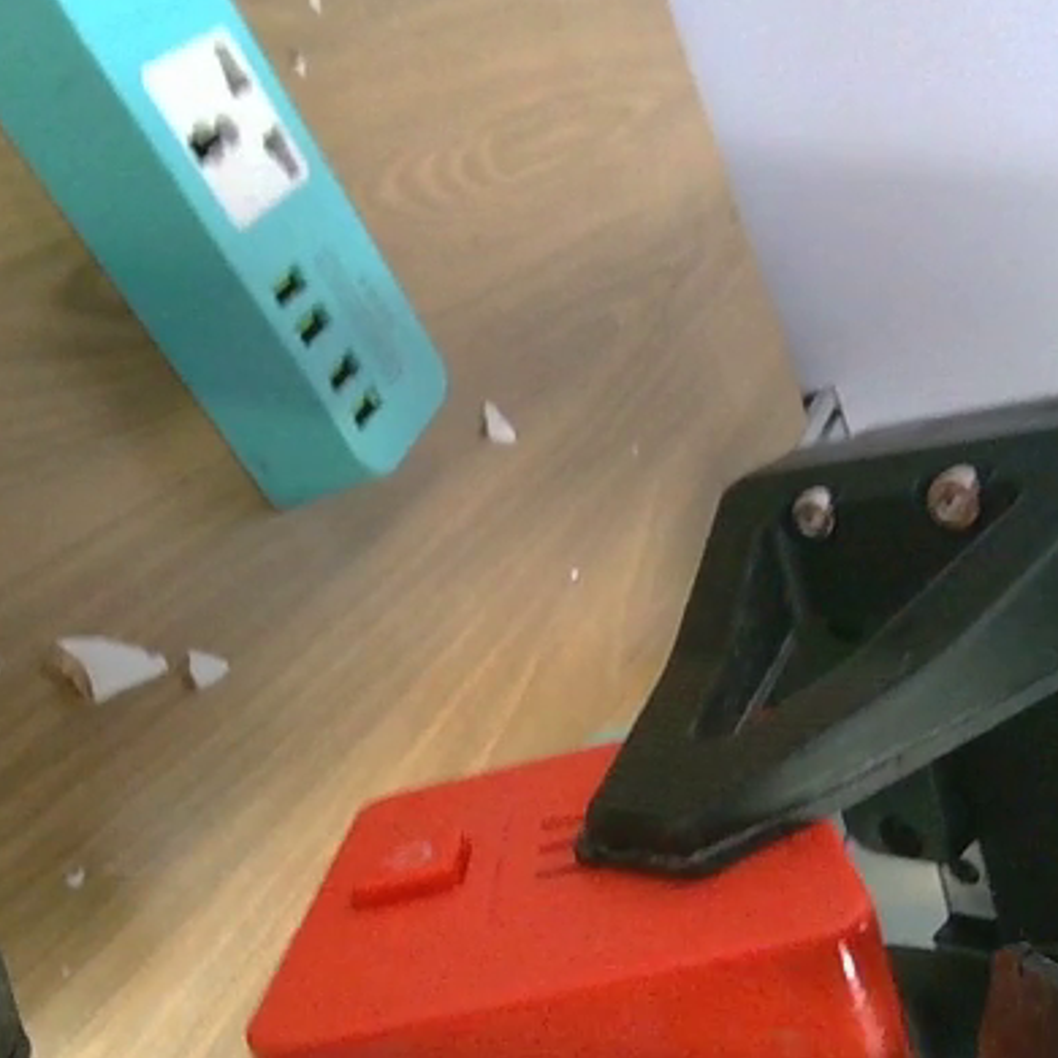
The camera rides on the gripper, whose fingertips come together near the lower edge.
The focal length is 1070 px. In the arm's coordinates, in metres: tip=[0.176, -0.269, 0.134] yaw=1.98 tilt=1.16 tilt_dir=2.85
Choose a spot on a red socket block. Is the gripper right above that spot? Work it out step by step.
Red socket block: pixel (476, 983)
Where the gripper would land: (501, 1016)
Offset right in the image ≈ -0.002 m
Offset up in the image ≈ 0.004 m
Image right, in the arm's axes = (cos(yaw), sin(yaw)) = (cos(1.98), sin(1.98)) = (-0.398, 0.917)
Image up, in the arm's axes = (-sin(yaw), cos(yaw)) = (-0.917, -0.398)
Move = offset right × image right + offset up × image up = -0.002 × (-0.398, 0.917) + 0.004 × (-0.917, -0.398) = (-0.003, -0.003) m
Goal = tip + move = (0.176, -0.269) + (-0.003, -0.003) = (0.173, -0.272) m
Length of the move = √((-0.003)² + (-0.003)²) = 0.004 m
Lined up (within 0.02 m)? 0.004 < 0.02, so yes
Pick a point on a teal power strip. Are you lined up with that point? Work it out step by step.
Teal power strip: pixel (131, 82)
Where the gripper would land: (501, 1016)
Offset right in the image ≈ 0.006 m (measured in the arm's xy plane; from this camera angle, the point appears left of the landing spot)
Offset up in the image ≈ 0.167 m
Image right, in the arm's axes = (cos(yaw), sin(yaw)) = (cos(1.98), sin(1.98)) = (-0.398, 0.917)
Image up, in the arm's axes = (-sin(yaw), cos(yaw)) = (-0.917, -0.398)
Move = offset right × image right + offset up × image up = 0.006 × (-0.398, 0.917) + 0.167 × (-0.917, -0.398) = (-0.156, -0.061) m
Goal = tip + move = (0.176, -0.269) + (-0.156, -0.061) = (0.020, -0.330) m
Length of the move = √((-0.156)² + (-0.061)²) = 0.168 m
Lined up (within 0.02 m)? 0.168 ≥ 0.02, so no
